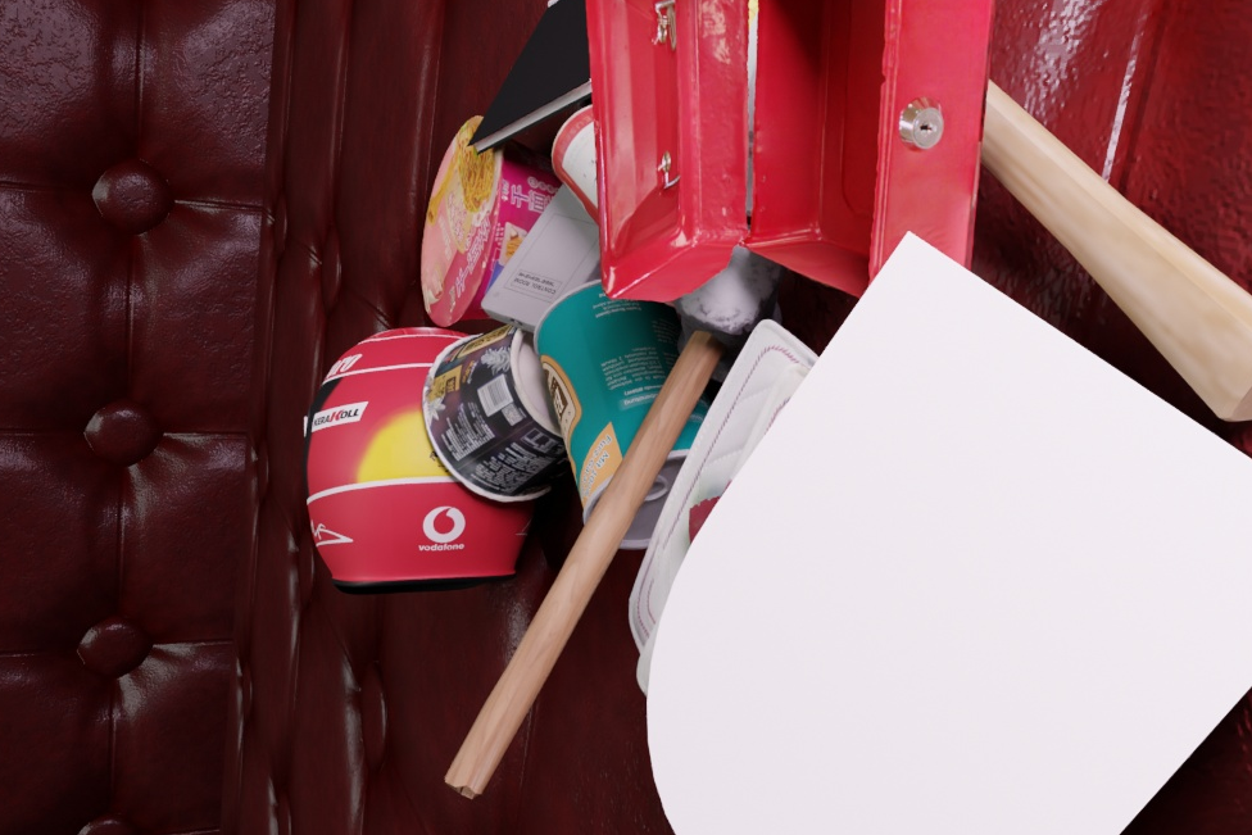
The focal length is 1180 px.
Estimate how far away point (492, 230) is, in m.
0.968
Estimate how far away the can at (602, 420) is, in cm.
75.0
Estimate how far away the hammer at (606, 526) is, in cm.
62.1
